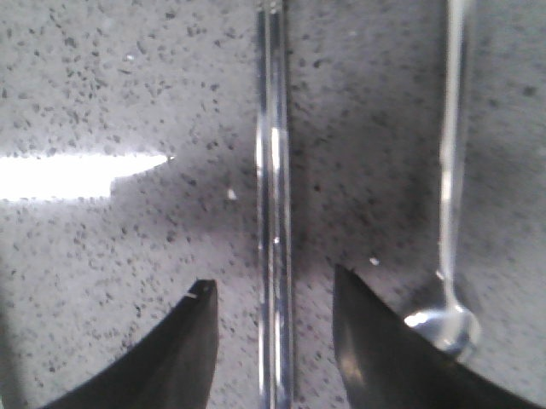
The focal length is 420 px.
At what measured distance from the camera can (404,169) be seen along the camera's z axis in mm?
149

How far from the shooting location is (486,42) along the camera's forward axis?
14.0 centimetres

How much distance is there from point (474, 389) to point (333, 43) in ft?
0.35

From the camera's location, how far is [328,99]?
0.460 feet

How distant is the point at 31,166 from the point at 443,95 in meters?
0.14

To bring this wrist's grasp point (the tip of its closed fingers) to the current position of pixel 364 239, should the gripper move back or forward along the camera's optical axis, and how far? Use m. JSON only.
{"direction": "forward", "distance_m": 0.039}

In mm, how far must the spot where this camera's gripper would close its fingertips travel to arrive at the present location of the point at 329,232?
45

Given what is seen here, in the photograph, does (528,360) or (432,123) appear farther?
(528,360)

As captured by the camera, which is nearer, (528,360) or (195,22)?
(195,22)

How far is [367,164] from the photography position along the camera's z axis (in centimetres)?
14.7

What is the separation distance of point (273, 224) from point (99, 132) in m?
0.07

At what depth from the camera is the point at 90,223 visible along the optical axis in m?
0.14

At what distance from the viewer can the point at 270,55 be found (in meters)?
0.13

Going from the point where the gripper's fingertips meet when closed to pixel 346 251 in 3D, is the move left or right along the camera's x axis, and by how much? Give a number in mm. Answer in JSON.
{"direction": "right", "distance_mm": 25}

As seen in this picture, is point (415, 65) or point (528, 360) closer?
point (415, 65)

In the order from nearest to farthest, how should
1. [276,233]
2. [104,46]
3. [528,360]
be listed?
[104,46] < [276,233] < [528,360]

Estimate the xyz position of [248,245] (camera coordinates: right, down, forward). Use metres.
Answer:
(-0.008, 0.019, 0.152)

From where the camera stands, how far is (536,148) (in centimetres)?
15.2

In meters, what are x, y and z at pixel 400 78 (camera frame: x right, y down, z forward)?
(0.043, -0.039, 0.141)

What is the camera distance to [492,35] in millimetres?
140

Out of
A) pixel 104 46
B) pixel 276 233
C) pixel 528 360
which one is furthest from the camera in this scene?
pixel 528 360

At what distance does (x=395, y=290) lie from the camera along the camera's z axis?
0.532 ft

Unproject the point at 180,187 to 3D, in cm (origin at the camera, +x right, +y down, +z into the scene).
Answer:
(-3.1, -0.3, 14.4)

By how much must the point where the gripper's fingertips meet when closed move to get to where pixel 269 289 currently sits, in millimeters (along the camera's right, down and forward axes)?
(-3, 3, 40)

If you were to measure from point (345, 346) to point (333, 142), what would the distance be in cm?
6.9

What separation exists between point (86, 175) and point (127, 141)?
18 millimetres

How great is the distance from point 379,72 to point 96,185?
3.98 inches
